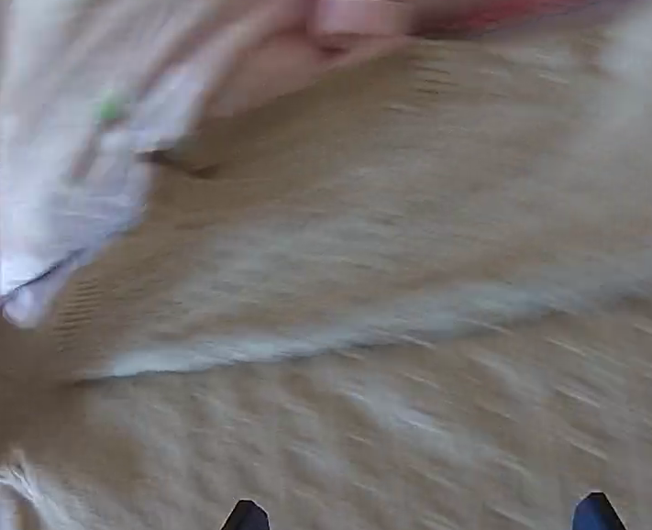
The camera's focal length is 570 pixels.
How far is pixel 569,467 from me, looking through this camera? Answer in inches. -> About 6.1 in.
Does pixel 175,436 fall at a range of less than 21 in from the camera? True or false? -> True.
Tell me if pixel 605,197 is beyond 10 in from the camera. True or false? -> False.
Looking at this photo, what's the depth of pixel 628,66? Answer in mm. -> About 227 mm.
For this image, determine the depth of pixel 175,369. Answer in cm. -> About 26.2 cm.
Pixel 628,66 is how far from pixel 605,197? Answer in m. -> About 0.083 m.
